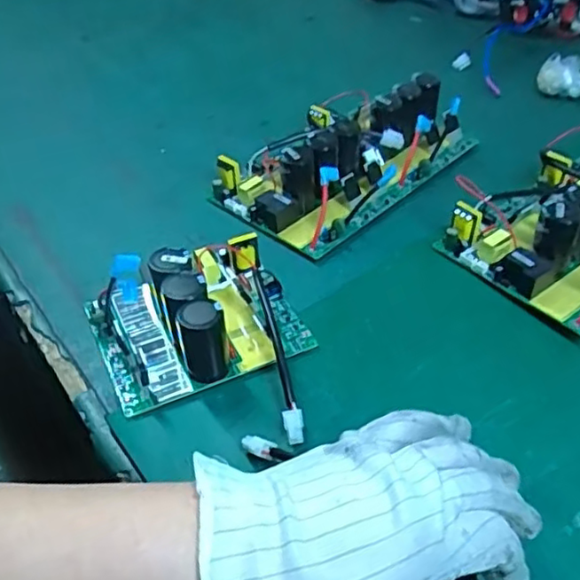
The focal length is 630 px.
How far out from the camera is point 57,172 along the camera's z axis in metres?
0.639

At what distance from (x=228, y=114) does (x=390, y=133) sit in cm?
19.0

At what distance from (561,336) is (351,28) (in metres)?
0.613

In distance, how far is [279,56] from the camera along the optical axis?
81.6 centimetres

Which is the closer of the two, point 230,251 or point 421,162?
point 230,251

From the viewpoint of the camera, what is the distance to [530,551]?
33.1 centimetres

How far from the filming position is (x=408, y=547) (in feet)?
0.769

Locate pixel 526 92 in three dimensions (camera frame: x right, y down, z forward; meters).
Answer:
(0.267, -0.223, 0.716)

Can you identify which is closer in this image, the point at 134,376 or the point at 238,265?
the point at 134,376

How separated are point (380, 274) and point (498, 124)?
282 millimetres

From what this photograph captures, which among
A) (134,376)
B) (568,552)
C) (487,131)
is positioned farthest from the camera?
(487,131)

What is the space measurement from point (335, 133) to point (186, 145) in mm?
169

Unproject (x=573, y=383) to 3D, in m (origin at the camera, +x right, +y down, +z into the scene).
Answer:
(0.186, 0.062, 0.410)

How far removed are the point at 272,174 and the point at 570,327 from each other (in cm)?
29.7

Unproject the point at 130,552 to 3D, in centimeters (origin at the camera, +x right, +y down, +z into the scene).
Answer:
(-5.7, 9.4, 22.3)

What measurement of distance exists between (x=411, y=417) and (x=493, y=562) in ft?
0.253

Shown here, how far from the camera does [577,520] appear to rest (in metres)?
0.345

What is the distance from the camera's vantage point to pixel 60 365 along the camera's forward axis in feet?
1.462

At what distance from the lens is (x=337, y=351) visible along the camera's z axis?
0.441m

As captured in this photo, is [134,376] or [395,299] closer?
[134,376]

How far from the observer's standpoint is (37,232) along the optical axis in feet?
1.827

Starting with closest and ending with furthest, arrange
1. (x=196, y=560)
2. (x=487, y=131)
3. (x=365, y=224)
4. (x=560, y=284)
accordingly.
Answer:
(x=196, y=560) < (x=560, y=284) < (x=365, y=224) < (x=487, y=131)

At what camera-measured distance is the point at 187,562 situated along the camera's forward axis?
22.5cm
